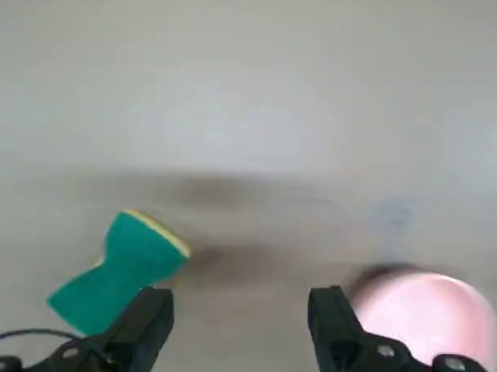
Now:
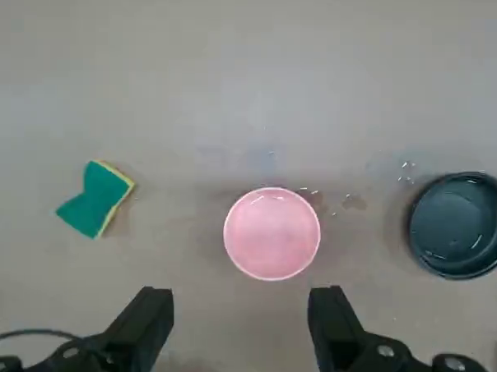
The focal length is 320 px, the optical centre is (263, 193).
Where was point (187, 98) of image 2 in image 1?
[291, 122]
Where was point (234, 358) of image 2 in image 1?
out of view
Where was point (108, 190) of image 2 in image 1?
[146, 259]
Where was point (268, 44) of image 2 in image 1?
[418, 55]
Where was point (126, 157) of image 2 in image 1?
[181, 206]
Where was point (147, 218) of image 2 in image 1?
[206, 304]
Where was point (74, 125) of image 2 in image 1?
[96, 148]
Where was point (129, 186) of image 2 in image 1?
[182, 256]
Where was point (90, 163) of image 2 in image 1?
[121, 215]
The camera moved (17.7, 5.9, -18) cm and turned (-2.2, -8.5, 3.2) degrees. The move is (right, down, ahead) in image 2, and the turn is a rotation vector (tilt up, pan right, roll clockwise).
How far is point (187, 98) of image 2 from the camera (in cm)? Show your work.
Same point in image 1: (291, 122)
Lens distortion: small
Without the rotation = (291, 122) rotated by (2.2, 8.5, -3.2) degrees = (336, 104)
Disparity in x = 336 - 187 = 149 px
Pixels from centre = 336 - 263 = 73 px
Depth = (focal length · move right - pixels from centre · move ahead) / disparity = (320 · 17.7 - 73 · (-18)) / 149 = (5664 - (-1314)) / 149 = 6978 / 149 = 46.8 cm
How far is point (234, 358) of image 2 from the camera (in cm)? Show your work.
Same point in image 1: out of view, so can't triangulate
Depth by eye ≈ 53.3 cm
